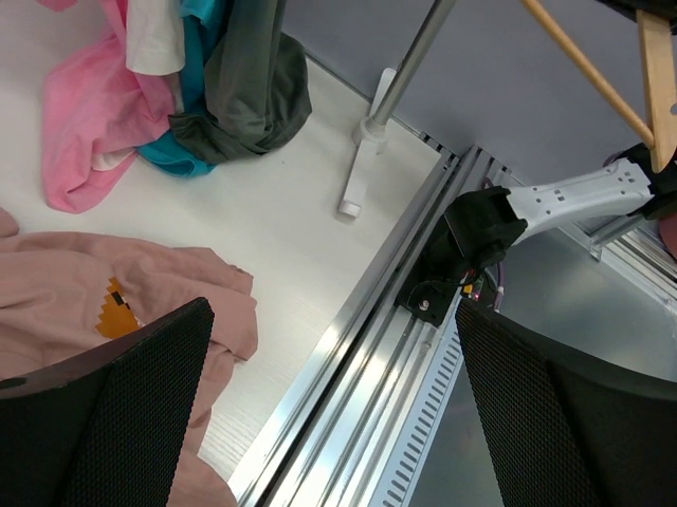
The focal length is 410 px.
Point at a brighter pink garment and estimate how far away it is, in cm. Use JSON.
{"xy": [102, 108], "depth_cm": 45.3}
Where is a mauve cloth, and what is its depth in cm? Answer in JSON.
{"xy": [57, 275], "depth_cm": 36.4}
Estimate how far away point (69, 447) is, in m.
0.072
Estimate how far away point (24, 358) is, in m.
0.344
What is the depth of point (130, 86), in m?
0.490
